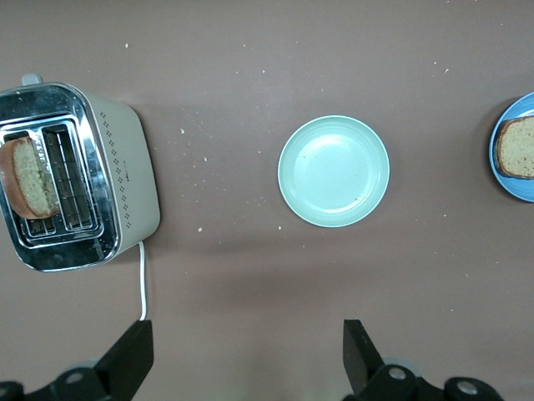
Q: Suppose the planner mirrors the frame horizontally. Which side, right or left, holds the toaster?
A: right
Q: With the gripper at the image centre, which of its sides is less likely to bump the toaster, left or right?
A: right
